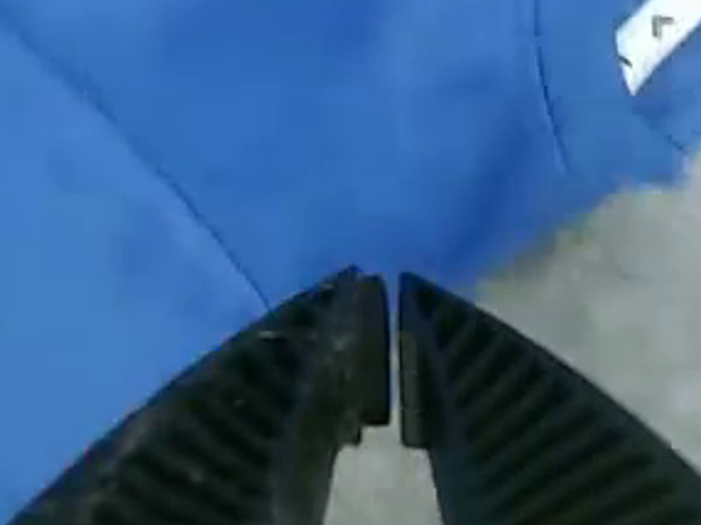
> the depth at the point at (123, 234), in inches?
8.2
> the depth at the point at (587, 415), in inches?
4.3
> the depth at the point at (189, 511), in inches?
3.9
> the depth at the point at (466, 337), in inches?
4.9
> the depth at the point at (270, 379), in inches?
4.6
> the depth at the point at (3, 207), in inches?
7.8
